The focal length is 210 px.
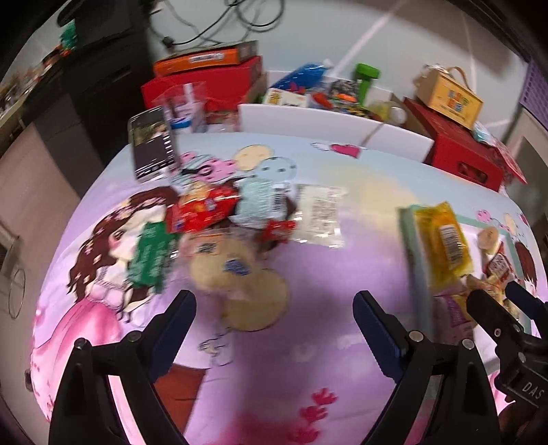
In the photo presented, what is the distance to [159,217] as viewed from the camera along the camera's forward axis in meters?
0.241

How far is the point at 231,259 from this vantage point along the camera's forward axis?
0.166 metres

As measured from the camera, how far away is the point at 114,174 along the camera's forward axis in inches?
11.61

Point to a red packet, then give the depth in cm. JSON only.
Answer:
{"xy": [202, 209], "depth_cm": 21.3}

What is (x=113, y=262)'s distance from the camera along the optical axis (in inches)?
8.26

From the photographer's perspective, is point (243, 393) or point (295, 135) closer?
point (243, 393)

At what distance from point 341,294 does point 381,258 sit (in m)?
0.068

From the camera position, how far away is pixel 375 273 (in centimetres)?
21.1

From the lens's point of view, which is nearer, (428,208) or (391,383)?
(391,383)

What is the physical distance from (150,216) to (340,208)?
0.248 m

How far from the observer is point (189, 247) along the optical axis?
187 millimetres

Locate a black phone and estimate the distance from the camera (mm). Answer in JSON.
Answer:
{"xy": [152, 147], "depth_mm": 293}

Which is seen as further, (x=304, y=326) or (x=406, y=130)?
(x=406, y=130)

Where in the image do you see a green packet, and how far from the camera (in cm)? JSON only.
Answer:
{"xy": [151, 257], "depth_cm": 19.2}

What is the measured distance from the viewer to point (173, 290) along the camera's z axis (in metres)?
0.198

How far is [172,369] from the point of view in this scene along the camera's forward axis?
156mm

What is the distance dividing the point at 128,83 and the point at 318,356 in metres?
0.713

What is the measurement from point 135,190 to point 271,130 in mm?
276

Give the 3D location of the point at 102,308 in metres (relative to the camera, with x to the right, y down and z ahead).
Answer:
(-0.202, 0.087, 0.178)

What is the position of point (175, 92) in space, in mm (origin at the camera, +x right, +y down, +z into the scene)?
(-248, -364, 403)
